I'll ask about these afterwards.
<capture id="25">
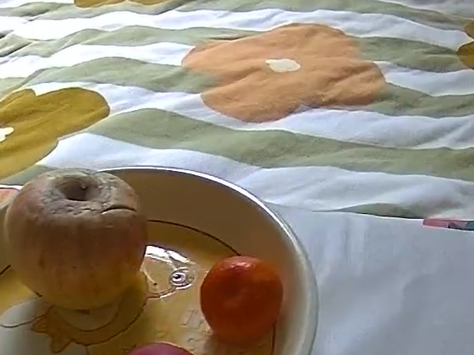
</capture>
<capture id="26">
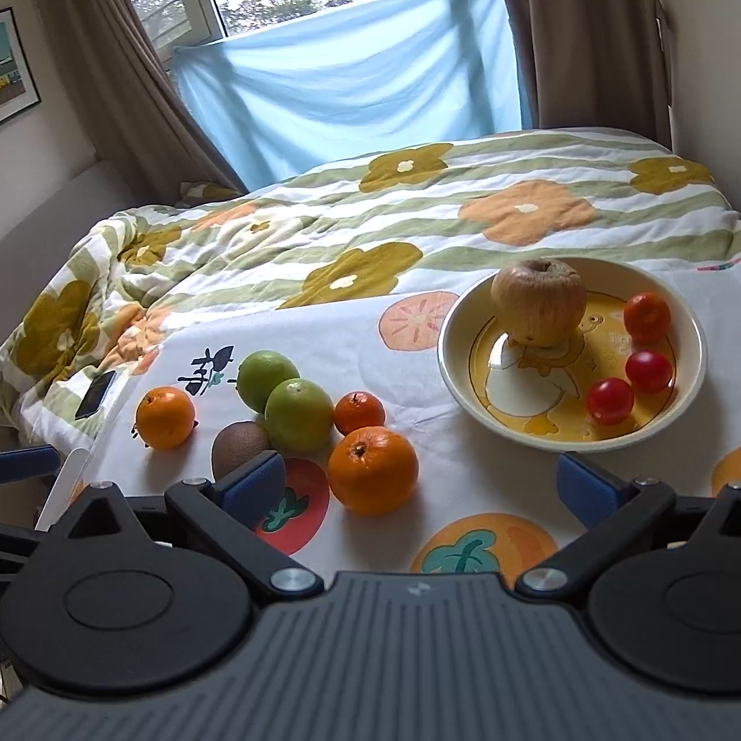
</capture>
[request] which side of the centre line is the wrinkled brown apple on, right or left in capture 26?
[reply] right
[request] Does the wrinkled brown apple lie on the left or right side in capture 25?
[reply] left
